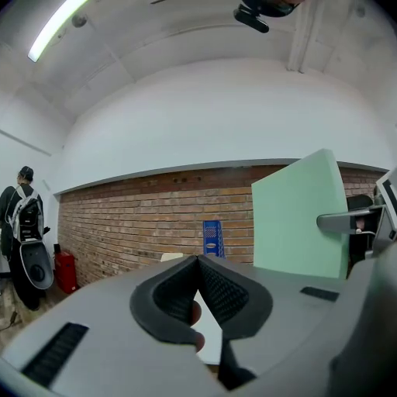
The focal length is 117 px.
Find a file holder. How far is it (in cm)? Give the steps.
Location: (213, 237)
Opposite edges: (203, 239), (223, 239)
Span in the image = 223 - 203 = 20 px
True span ≈ 10.2 cm
Distance from the camera = focal length × true span / span in the image = 117 × 10.2 / 20 = 59.7 cm
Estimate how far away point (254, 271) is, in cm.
7.1
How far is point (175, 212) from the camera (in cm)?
84.5
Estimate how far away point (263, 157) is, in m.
0.654
